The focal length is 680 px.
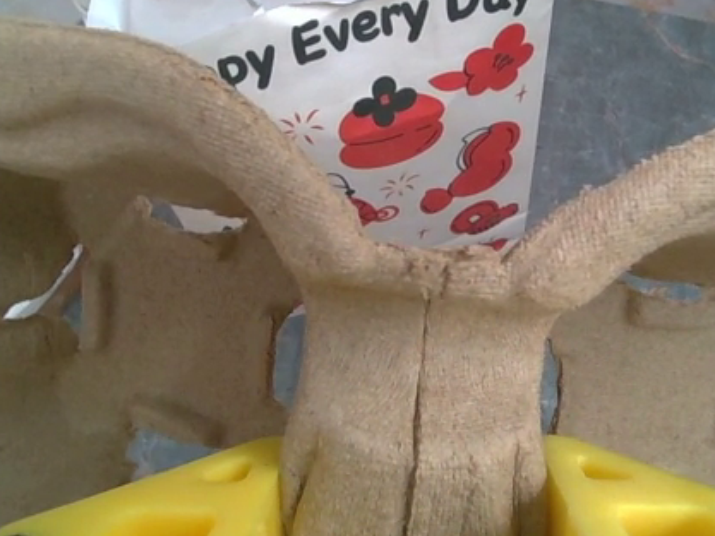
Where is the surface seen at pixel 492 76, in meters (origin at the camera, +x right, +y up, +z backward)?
(0.067, 0.095, -0.323)

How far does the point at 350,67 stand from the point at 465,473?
0.830ft

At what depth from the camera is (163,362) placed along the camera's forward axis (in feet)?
0.397

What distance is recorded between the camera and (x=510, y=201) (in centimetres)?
43.2

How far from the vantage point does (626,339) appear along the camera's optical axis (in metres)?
0.109

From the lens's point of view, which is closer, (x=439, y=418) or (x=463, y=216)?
(x=439, y=418)

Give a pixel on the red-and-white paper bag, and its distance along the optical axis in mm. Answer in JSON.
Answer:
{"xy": [381, 64], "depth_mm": 302}

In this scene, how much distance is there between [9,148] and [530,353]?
0.210 ft

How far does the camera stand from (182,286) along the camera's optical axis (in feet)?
0.375

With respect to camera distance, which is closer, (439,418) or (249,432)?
(439,418)

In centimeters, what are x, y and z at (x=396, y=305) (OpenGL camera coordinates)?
(0.4, -0.4, -7.0)

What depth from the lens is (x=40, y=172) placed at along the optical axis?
8.5 centimetres

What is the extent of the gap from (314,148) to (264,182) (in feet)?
0.871

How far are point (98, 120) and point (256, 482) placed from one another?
4.4 centimetres

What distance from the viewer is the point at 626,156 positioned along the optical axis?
53.3 centimetres

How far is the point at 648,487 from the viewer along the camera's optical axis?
7.4 cm

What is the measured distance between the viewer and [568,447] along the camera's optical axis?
85 mm

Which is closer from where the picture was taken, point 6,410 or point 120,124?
point 120,124

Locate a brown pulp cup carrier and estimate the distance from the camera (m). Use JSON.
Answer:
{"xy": [414, 372], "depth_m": 0.071}
